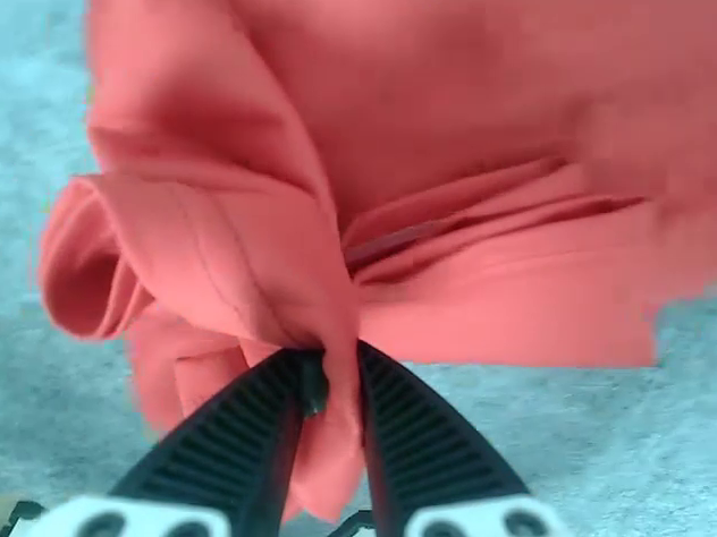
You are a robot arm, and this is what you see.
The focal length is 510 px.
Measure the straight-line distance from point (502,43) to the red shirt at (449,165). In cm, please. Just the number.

3.5

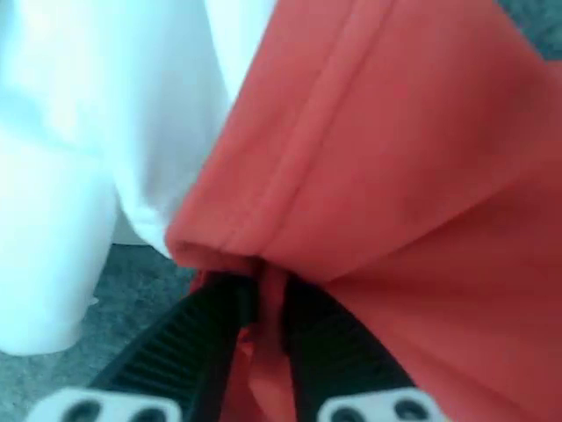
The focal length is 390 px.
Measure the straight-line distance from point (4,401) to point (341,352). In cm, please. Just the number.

13.2

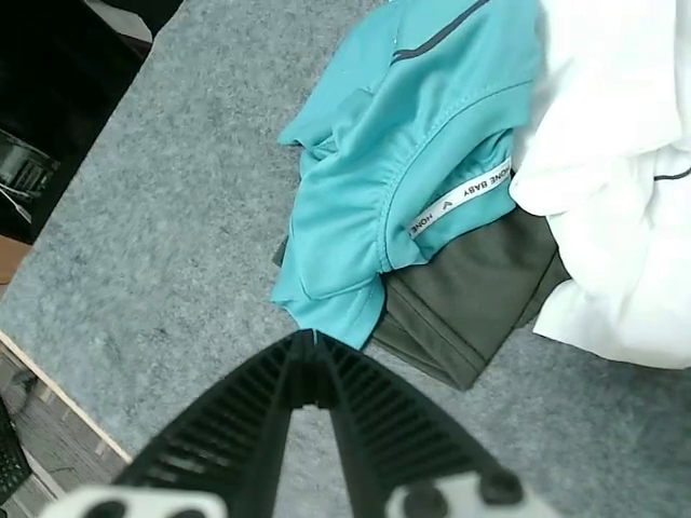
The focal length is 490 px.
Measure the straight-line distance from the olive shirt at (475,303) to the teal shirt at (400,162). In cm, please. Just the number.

8.6

